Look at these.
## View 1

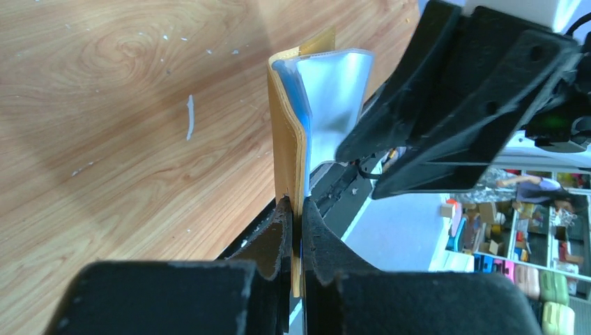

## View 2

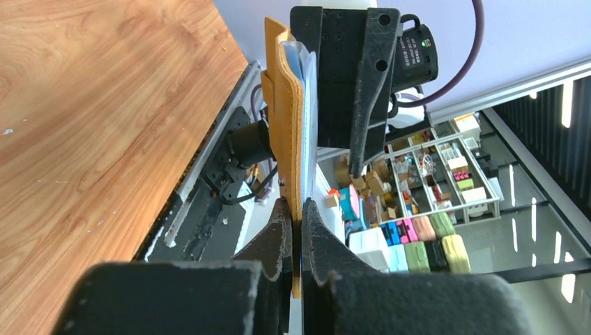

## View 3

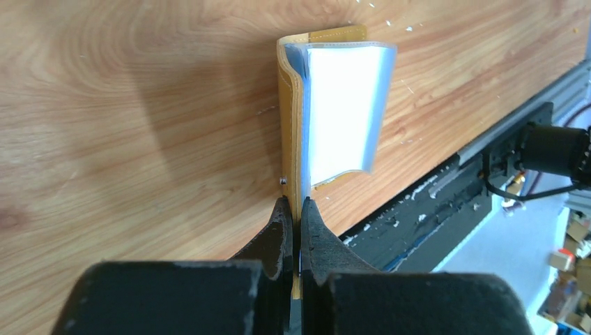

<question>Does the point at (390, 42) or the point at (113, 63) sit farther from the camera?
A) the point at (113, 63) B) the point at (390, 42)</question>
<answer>B) the point at (390, 42)</answer>
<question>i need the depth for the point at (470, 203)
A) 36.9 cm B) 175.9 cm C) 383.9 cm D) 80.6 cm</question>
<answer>A) 36.9 cm</answer>
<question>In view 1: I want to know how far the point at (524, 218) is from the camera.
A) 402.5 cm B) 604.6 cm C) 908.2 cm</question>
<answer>A) 402.5 cm</answer>
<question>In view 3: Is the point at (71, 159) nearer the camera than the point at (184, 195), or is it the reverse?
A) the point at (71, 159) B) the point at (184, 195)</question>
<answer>A) the point at (71, 159)</answer>
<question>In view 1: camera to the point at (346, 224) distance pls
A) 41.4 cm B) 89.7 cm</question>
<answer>A) 41.4 cm</answer>
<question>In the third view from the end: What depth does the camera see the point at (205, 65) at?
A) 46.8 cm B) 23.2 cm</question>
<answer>B) 23.2 cm</answer>
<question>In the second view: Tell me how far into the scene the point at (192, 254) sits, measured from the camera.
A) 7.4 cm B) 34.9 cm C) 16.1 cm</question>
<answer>B) 34.9 cm</answer>
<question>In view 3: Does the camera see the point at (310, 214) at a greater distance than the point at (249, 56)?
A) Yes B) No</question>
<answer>B) No</answer>
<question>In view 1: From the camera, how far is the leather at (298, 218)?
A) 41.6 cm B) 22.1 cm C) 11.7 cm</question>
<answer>C) 11.7 cm</answer>
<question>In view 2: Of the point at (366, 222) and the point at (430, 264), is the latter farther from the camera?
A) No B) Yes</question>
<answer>A) No</answer>
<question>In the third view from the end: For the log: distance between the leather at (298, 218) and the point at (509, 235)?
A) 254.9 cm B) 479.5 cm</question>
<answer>B) 479.5 cm</answer>
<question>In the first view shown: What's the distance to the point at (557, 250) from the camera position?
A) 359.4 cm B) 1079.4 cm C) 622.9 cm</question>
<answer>A) 359.4 cm</answer>
